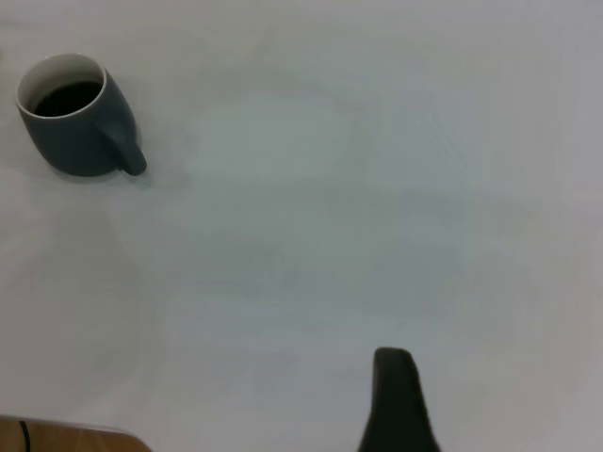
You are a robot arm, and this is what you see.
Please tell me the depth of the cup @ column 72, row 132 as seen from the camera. The camera is 52.9 centimetres from the cup @ column 72, row 132.
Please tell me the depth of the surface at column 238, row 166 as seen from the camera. The camera is 59.2 centimetres from the surface at column 238, row 166.
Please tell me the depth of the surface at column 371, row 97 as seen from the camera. The camera is 64.4 centimetres from the surface at column 371, row 97.
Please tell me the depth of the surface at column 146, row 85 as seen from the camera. The camera is 64.4 centimetres from the surface at column 146, row 85.
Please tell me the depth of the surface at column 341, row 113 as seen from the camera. The camera is 63.1 centimetres from the surface at column 341, row 113.
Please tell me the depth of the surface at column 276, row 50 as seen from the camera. The camera is 67.6 centimetres from the surface at column 276, row 50.
